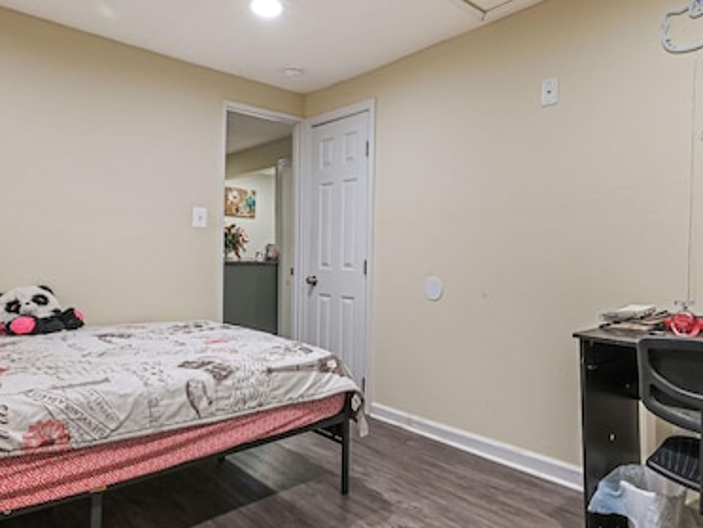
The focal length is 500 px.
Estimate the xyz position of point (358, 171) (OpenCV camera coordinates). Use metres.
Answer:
(0.05, -0.66, 3.54)

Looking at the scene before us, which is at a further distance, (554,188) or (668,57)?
(554,188)

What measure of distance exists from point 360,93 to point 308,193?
0.86 meters

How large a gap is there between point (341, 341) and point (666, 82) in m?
2.54

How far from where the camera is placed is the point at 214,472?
2594mm

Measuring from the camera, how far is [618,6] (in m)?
2.24

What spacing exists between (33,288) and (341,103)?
2.30m

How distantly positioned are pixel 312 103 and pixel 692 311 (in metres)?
2.94

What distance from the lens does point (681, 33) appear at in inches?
80.9

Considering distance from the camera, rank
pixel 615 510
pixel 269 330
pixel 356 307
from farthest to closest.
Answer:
pixel 269 330 > pixel 356 307 > pixel 615 510

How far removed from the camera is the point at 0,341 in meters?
2.42

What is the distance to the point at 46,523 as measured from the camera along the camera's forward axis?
2.10 m

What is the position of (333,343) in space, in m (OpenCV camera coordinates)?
(-0.13, 0.59, 3.79)

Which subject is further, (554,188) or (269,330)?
(269,330)

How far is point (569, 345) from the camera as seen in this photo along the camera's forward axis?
243cm

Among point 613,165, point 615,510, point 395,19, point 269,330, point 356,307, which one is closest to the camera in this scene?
point 615,510

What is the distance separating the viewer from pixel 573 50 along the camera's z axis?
94.8 inches

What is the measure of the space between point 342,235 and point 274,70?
124 centimetres

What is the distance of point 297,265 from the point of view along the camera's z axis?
4034mm

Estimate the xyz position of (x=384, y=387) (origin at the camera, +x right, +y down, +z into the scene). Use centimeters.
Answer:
(23, 82, 338)

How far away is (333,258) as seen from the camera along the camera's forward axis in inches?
148

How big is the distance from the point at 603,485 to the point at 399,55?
2631mm

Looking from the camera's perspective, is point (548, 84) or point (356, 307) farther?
point (356, 307)
